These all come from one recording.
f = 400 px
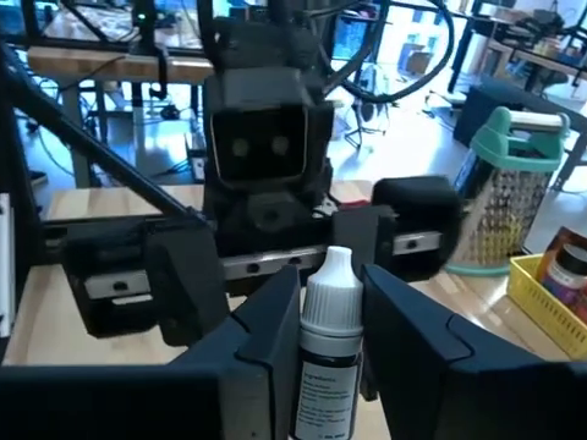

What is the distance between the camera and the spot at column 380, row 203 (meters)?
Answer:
0.20 m.
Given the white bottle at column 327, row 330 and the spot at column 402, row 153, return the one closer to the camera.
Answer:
The white bottle at column 327, row 330.
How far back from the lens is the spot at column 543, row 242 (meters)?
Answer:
2.32 m.
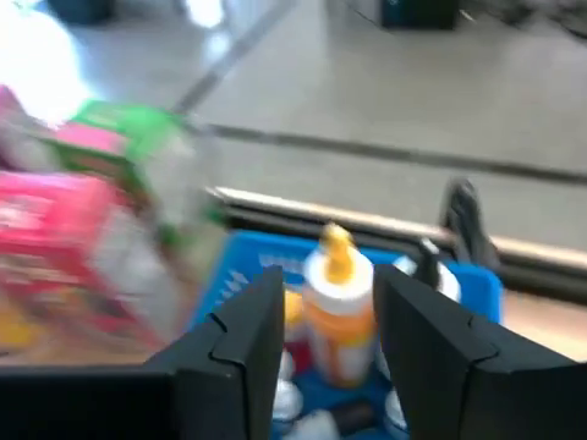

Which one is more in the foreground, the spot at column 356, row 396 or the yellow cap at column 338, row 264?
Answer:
The yellow cap at column 338, row 264.
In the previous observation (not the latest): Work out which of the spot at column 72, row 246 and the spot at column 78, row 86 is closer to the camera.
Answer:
The spot at column 72, row 246.
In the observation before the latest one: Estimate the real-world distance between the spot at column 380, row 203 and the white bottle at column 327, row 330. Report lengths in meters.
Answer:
0.12 m.
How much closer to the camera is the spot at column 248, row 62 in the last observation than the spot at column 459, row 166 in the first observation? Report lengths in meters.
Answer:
0.76 m.
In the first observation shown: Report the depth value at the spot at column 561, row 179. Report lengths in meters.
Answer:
3.04 m.
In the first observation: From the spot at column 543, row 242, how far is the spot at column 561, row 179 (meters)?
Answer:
1.04 m.
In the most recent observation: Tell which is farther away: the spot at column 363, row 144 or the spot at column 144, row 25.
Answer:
The spot at column 144, row 25.
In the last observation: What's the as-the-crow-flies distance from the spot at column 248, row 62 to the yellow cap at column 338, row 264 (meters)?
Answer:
2.35 m.
